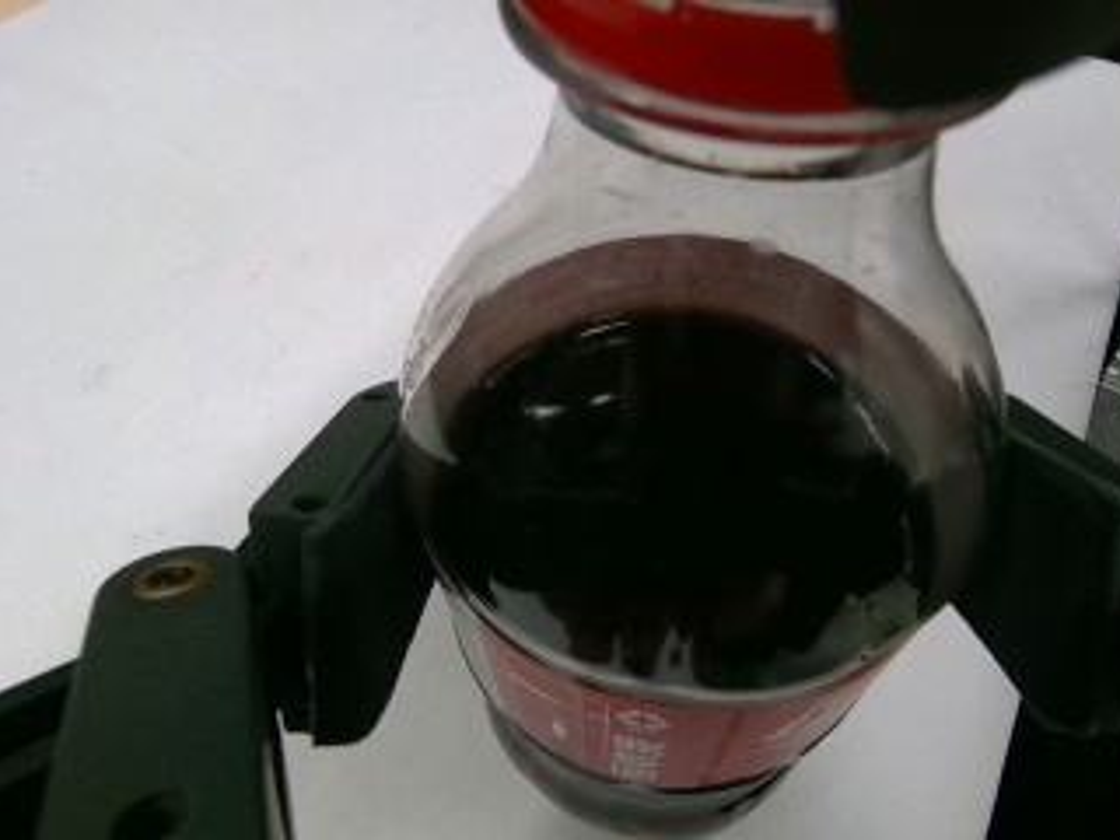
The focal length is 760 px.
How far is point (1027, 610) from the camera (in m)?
0.087
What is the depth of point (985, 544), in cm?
9.3
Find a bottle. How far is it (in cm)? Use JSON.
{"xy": [701, 411], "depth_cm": 6.5}
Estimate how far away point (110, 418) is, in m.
0.229
